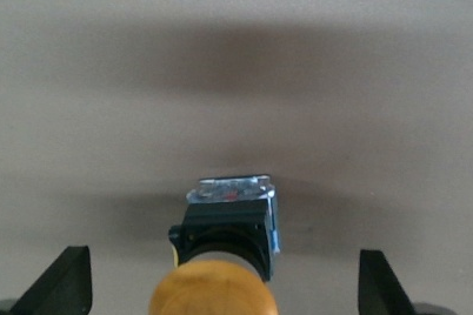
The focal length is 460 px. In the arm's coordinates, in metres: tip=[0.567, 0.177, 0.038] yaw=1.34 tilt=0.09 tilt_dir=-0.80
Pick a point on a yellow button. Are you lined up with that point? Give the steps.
Yellow button: pixel (213, 312)
Going straight down, the gripper lands at: (229, 261)
Error right in the image: about -0.002 m
Error up in the image: about 0.004 m
Image right, in the arm's axes = (cos(yaw), sin(yaw)) = (cos(1.34), sin(1.34)) = (0.229, 0.973)
Image up, in the arm's axes = (-sin(yaw), cos(yaw)) = (-0.973, 0.229)
Move = error right * image right + error up * image up = -0.002 * (0.229, 0.973) + 0.004 * (-0.973, 0.229) = (-0.004, -0.001) m
Goal = tip + move = (0.567, 0.177) + (-0.004, -0.001) = (0.563, 0.176) m
Length of the move = sqrt((-0.004)^2 + (-0.001)^2) = 0.004 m
Lined up (within 0.02 m)? 0.004 < 0.02, so yes
